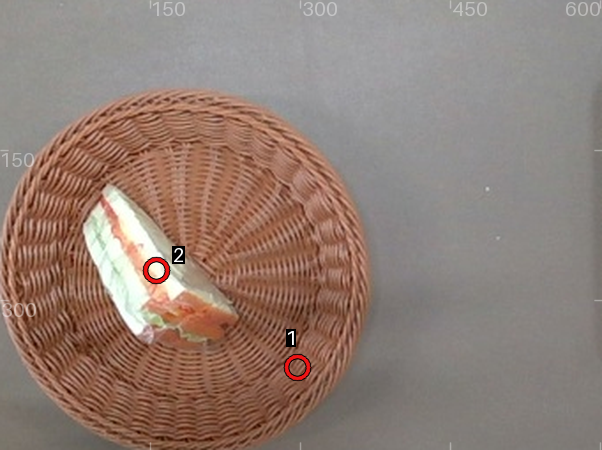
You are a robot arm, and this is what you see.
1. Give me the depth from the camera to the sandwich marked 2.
Around 48.0 centimeters.
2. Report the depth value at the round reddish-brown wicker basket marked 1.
I'd estimate 58.0 centimeters.
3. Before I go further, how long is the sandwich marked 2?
It's about 13.9 centimeters long.
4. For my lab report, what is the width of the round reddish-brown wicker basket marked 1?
I'd say 29.2 centimeters.
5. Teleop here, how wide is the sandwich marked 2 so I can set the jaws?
Maybe 6.4 centimeters.
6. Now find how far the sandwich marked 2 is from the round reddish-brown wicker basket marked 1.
Around 16.2 centimeters, point to point.
